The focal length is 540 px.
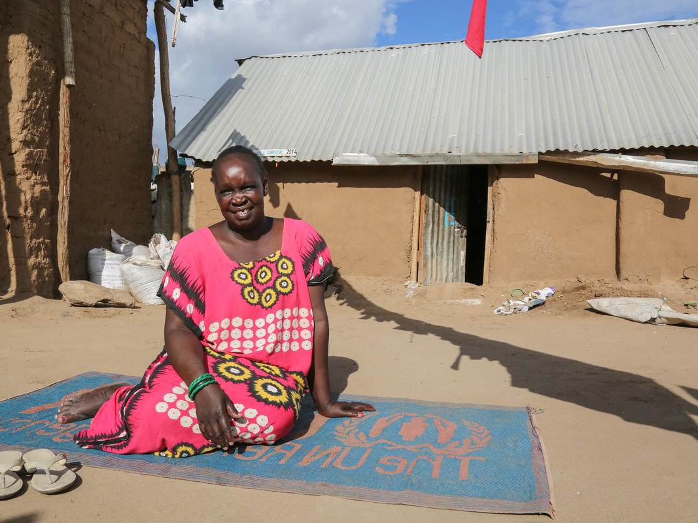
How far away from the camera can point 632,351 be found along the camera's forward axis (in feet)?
14.8

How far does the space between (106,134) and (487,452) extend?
709 cm

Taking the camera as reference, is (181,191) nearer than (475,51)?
No

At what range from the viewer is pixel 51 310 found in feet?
19.3

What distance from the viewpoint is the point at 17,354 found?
4.06m

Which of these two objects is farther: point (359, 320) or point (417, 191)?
point (417, 191)

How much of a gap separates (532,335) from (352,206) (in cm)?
340

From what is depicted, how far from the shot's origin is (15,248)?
6123mm

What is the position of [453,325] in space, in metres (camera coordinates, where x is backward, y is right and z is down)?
(-5.93, 1.13, 0.70)

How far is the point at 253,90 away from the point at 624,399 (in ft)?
27.0

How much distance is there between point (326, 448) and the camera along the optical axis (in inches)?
94.6

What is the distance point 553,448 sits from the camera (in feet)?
8.03

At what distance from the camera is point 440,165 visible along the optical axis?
25.2 feet

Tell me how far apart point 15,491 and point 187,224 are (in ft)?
23.0

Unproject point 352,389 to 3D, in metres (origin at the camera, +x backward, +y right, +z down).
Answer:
(-3.48, 0.02, 0.82)

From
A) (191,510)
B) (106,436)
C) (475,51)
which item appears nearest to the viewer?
(191,510)

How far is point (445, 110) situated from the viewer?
27.3 feet

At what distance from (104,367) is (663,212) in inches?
260

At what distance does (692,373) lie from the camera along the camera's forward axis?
12.2 feet

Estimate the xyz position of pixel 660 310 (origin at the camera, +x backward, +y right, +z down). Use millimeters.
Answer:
(-5667, 3212, 509)

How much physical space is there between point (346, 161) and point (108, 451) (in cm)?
575

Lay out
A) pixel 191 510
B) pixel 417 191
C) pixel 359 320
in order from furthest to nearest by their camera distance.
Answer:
pixel 417 191 > pixel 359 320 > pixel 191 510

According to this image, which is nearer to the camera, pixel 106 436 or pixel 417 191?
pixel 106 436
